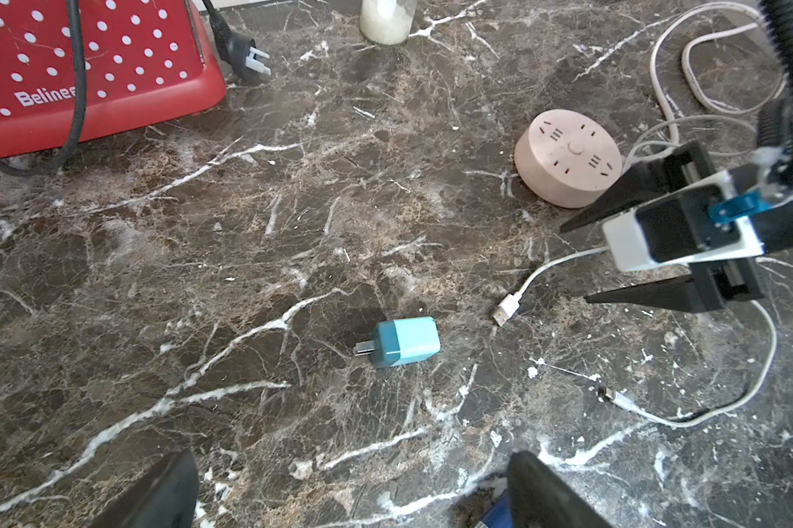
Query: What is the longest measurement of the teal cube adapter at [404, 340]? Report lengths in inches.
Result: 2.4
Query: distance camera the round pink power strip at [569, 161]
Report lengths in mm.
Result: 356
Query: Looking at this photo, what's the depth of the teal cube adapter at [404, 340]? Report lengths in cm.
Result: 25.5
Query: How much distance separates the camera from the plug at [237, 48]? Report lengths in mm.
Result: 359
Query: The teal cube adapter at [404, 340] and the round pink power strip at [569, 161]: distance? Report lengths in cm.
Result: 25.6
